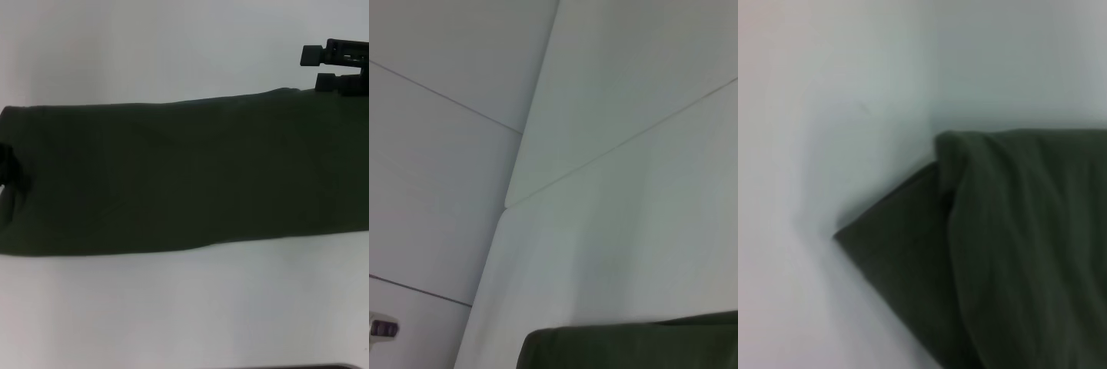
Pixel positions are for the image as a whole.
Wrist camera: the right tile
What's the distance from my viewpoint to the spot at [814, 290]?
About 6.7 inches.

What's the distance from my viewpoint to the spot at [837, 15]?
About 7.3 inches.

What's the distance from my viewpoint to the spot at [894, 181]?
About 7.4 inches.

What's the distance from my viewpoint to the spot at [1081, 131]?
About 9.5 inches.

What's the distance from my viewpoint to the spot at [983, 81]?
About 8.5 inches.

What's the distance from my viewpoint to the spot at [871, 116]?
About 7.4 inches.

